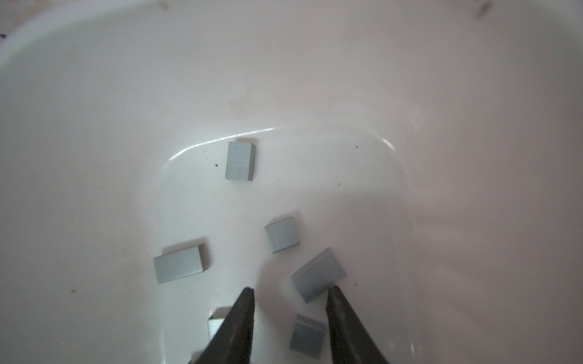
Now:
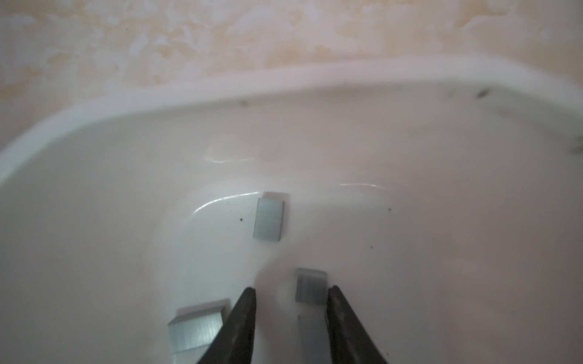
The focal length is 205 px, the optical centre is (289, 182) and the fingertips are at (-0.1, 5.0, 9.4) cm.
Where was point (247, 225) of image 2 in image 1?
[221, 169]
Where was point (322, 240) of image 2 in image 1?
[291, 181]
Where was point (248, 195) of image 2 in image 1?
[221, 140]
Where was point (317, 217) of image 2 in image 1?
[286, 158]
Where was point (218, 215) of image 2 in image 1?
[195, 162]
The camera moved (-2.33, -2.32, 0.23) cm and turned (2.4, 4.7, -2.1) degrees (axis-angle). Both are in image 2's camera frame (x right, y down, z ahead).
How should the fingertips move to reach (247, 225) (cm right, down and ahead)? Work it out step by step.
In image 1: (221, 169)
Lens distortion: small, but non-square pixels can throw off triangulation
Depth ≈ 10.2 cm
Right of the camera = (x - centre x) · depth / focal length = (247 - 289) · 10.2 / 205 = -2.1 cm
Down from the camera = (y - centre y) · depth / focal length = (225 - 182) · 10.2 / 205 = 2.1 cm
Offset = (right, down, depth) - fingertips = (-2.1, 2.1, 10.2) - (-0.1, 5.0, 9.4) = (-2.0, -2.9, 0.8) cm
Between the fingers? no
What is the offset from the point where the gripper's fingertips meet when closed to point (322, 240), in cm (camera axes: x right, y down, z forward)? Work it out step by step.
In image 1: (291, 181)
Lens distortion: small
Without the rotation = (291, 181) rotated by (-2.4, -4.7, 2.1) degrees = (274, 189)
Shift in y = 189 - 240 = -51 px
Pixels from centre = 189 - 182 = 7 px
Depth = (focal length · move down - pixels from centre · move ahead) / shift = (205 · (-2.32) - 7 · 0.23) / (-51) = (-475.6 - 1.61) / (-51) = -477.21 / (-51) = 9.4 cm
Right of the camera ≈ 1.5 cm
Down from the camera ≈ 2.5 cm
Offset = (right, down, depth) - fingertips = (1.5, 2.5, 9.4) - (-0.1, 5.0, 9.4) = (1.6, -2.5, 0.0) cm
Between the fingers? no
